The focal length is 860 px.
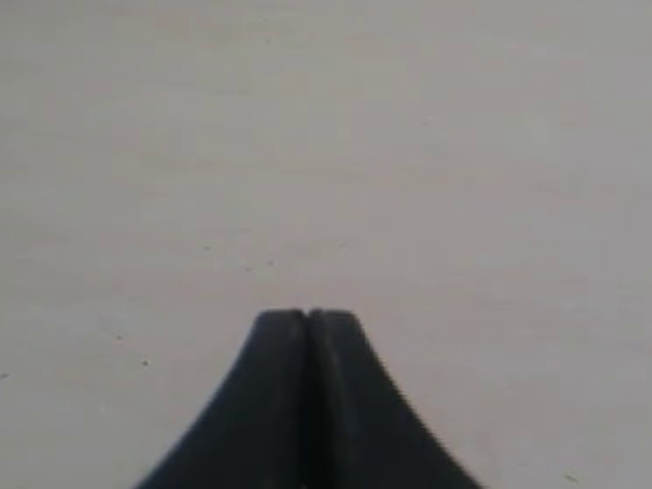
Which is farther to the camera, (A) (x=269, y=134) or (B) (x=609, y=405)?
(A) (x=269, y=134)

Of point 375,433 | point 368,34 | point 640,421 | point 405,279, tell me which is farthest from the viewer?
point 368,34

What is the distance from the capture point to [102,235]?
1.254 ft

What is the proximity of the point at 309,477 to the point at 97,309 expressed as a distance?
0.260m

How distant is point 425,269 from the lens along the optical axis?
390 mm

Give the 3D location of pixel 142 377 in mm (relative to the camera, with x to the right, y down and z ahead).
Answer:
(-68, 49, 328)

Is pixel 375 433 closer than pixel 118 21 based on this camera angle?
Yes

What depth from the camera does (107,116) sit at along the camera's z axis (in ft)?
1.482

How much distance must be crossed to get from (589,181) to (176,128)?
0.719ft

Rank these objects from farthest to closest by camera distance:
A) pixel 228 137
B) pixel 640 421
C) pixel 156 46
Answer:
pixel 156 46 → pixel 228 137 → pixel 640 421

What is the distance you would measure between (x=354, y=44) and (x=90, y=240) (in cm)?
24.0

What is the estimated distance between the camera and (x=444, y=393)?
33.8 cm

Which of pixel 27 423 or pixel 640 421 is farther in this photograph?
pixel 640 421

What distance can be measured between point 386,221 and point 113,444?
167mm

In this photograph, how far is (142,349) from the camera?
1.107 ft

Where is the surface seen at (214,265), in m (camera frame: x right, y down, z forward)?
(-0.048, 0.009, 0.376)

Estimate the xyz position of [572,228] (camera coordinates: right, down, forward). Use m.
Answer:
(0.119, -0.008, 0.424)

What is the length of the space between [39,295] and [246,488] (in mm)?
296

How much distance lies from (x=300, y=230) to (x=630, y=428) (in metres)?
0.158

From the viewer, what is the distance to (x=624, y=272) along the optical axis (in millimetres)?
404

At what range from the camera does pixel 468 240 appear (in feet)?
1.338

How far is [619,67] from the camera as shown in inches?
21.90

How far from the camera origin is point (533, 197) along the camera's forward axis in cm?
43.9
